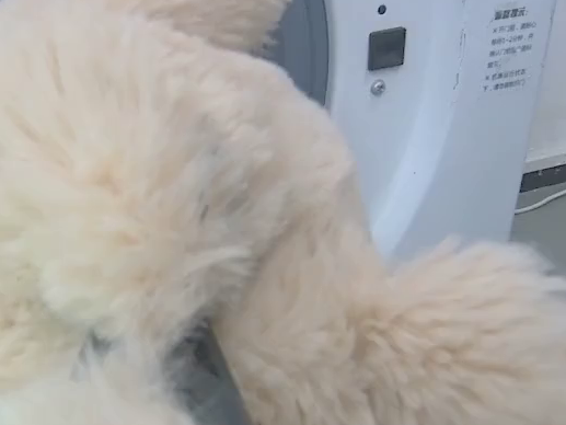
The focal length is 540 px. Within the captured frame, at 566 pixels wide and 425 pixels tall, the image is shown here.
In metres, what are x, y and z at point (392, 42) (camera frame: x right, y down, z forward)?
(0.061, -0.099, 0.343)

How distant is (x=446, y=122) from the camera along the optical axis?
1.185 feet

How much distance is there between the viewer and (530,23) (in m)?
0.350

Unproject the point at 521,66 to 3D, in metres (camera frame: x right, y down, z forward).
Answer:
(0.139, -0.086, 0.361)

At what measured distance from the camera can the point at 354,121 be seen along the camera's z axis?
0.360 meters

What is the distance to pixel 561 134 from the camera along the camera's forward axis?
1145 mm

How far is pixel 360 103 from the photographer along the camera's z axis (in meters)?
0.355

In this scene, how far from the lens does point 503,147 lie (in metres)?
0.384

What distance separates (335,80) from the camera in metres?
0.344

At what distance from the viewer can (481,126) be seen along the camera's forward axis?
37.0 cm

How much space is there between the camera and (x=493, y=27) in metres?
0.342
